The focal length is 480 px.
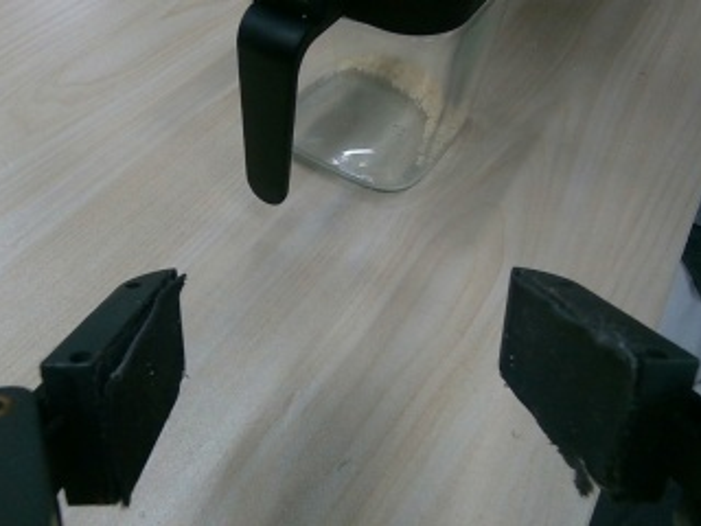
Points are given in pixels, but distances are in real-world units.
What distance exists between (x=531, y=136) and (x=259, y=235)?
0.407ft

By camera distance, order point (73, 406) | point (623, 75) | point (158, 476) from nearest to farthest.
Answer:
point (73, 406)
point (158, 476)
point (623, 75)

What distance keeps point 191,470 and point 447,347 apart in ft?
0.278

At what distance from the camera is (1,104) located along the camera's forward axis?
0.203 metres

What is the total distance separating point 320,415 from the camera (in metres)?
0.139

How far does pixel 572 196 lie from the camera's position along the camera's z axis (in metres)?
0.193

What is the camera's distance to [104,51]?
0.748ft

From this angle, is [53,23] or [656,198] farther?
[53,23]

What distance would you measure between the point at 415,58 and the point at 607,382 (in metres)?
0.200

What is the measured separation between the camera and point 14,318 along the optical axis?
14.7 centimetres

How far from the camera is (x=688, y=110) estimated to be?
8.88 inches

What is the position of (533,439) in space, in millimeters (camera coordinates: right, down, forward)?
(52, 50, 140)

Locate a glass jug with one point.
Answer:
[391,121]

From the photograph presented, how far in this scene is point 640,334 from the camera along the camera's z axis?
0.245 ft

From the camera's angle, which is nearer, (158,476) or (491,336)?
(158,476)

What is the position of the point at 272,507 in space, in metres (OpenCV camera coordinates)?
(-0.021, 0.065, 0.125)

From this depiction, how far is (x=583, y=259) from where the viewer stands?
176 millimetres

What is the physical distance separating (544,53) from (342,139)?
120mm
